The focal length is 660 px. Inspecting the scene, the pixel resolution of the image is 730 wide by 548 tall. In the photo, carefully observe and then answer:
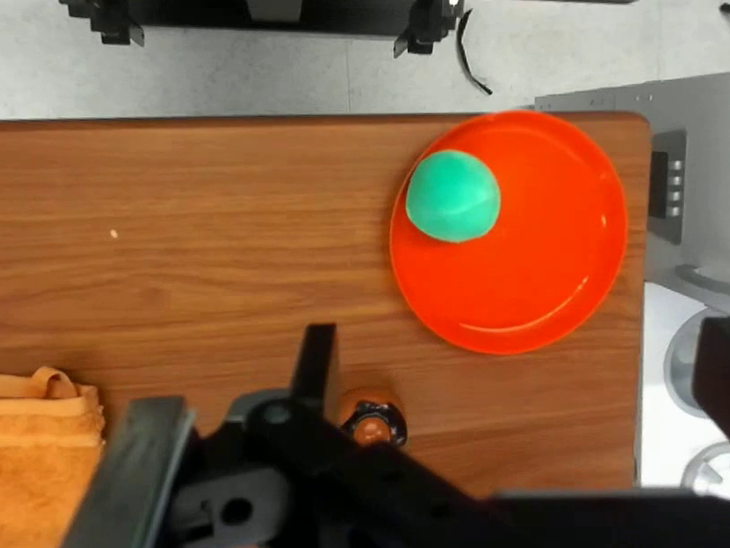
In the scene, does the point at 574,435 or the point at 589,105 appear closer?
the point at 574,435

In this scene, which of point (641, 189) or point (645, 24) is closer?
point (641, 189)

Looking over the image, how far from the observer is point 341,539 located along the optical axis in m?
0.094

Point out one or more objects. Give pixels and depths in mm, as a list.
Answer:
- donut (374, 417): 510 mm
- ball (452, 195): 442 mm

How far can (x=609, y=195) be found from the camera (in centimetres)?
50.6

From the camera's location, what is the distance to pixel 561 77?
48.59 inches

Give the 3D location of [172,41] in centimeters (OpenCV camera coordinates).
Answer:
(-32.6, -39.5, 114.8)

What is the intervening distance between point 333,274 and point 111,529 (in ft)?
1.370

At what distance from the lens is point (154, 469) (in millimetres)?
100

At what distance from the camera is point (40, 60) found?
3.718 feet

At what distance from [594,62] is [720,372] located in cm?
122.3

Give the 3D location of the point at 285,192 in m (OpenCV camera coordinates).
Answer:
(-0.058, -0.060, 0.487)

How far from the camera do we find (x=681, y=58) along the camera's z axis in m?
1.252

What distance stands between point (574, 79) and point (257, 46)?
590 millimetres

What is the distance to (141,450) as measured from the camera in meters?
0.104

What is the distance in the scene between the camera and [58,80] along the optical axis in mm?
1142

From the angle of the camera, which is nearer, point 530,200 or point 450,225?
point 450,225

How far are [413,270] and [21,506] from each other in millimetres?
330
